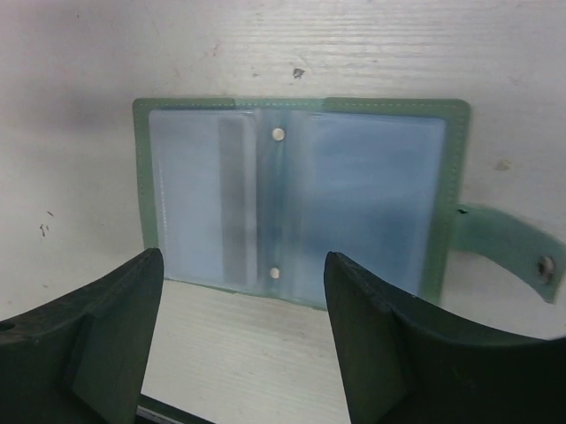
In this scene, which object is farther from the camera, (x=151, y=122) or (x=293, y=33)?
(x=151, y=122)

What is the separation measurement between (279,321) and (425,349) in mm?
154

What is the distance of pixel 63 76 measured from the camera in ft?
0.688

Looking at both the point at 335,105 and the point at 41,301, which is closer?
the point at 335,105

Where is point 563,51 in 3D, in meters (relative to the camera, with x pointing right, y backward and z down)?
(0.102, -0.147, -0.059)

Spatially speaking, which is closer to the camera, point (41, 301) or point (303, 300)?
point (303, 300)

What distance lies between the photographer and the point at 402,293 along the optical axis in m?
0.102

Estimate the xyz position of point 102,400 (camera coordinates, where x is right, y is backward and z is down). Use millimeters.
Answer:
(-41, -84, 43)

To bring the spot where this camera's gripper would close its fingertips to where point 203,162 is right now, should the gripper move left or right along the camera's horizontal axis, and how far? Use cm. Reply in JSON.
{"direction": "left", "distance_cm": 2.5}

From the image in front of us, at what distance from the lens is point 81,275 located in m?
0.250

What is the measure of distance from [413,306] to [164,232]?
0.162m

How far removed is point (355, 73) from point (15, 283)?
281 mm

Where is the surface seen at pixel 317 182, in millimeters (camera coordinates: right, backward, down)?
(16, -181, -14)

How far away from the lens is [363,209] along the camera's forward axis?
17.9cm

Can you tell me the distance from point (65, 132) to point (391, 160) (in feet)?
0.611

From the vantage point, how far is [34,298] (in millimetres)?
271

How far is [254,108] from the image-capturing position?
0.183 m

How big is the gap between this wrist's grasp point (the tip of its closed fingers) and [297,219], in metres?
0.048

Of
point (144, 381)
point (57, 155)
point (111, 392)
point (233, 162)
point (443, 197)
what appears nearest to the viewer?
point (111, 392)

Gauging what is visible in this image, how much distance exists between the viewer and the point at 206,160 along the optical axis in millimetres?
195

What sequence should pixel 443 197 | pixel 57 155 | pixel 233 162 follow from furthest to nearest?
pixel 57 155 > pixel 233 162 > pixel 443 197

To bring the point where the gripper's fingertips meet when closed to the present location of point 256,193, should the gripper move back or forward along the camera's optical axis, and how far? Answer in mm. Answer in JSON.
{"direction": "forward", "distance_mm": 43}

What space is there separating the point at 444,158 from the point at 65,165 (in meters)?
0.212

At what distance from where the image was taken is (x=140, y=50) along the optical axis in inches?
7.58

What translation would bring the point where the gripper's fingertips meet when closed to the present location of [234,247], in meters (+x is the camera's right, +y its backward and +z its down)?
(-0.010, -0.059, 0.001)

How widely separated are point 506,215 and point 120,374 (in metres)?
0.158

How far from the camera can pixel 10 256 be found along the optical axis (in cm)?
26.6
